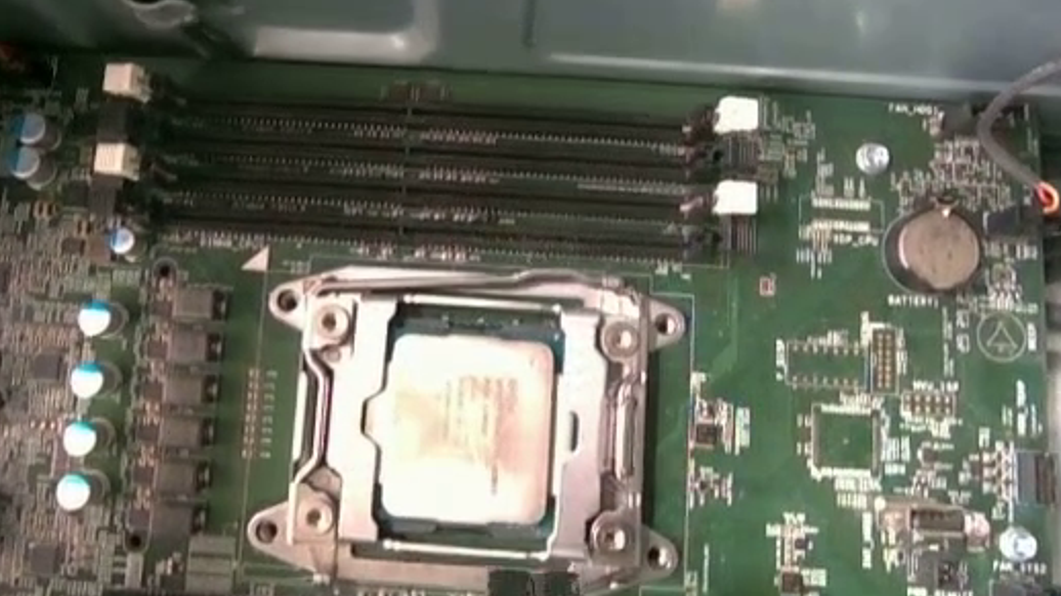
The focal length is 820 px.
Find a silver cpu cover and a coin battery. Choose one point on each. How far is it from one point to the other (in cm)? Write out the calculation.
Silver cpu cover: pixel (603, 408), depth ≈ 19.3 cm
Coin battery: pixel (941, 246), depth ≈ 19.9 cm
Difference in the image plane ≈ 9.3 cm
Depth difference = 19.9 − 19.3 = 0.6 cm
Straight-line distance = √(difference in the image plane² + depth difference²) = √(9.3² + 0.6²) = 9.3 cm
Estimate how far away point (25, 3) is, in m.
0.189
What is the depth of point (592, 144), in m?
0.207
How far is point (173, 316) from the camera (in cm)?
19.7
